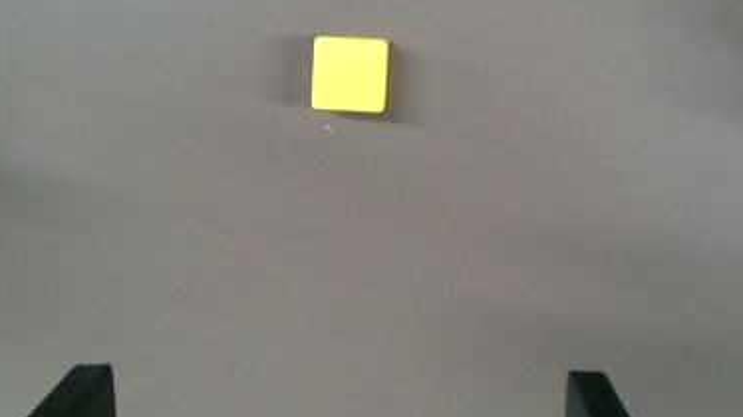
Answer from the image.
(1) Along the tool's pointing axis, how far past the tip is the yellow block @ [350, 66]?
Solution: It's 364 millimeters.
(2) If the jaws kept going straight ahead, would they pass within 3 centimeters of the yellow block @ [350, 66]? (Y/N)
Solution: N
